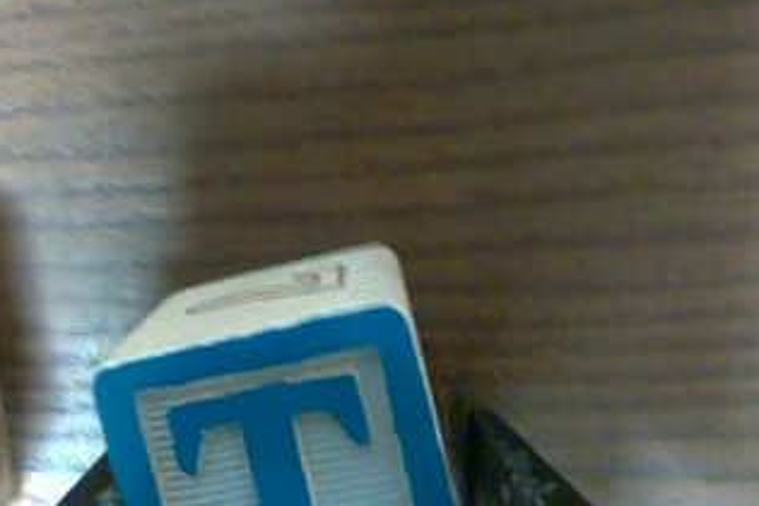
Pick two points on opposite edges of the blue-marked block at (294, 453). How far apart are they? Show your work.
Actual size ~ 3.0 cm
Edges: (124, 494), (435, 420)
Apparent size = sqrt((435 - 124)**2 + (494 - 420)**2) = 320 px
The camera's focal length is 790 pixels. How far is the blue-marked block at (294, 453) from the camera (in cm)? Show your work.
Depth = focal length * actual size / apparent size = 790 * 3.0 / 320 = 7.4 cm
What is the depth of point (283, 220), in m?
0.099
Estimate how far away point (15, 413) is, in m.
0.105
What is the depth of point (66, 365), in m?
0.104
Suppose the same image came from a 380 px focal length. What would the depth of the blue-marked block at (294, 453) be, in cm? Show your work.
Depth = focal length * actual size / apparent size = 380 * 3.0 / 320 = 3.6 cm
